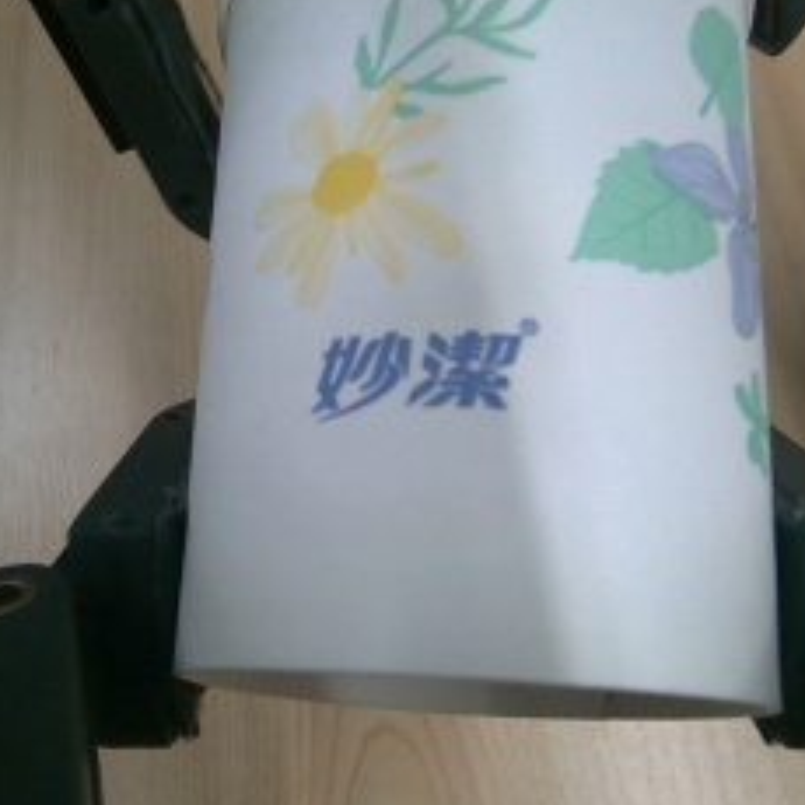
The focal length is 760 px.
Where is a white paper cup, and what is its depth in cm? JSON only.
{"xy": [481, 537], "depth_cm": 5.9}
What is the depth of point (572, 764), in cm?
16.6
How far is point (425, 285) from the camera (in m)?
0.063
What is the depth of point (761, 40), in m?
0.107
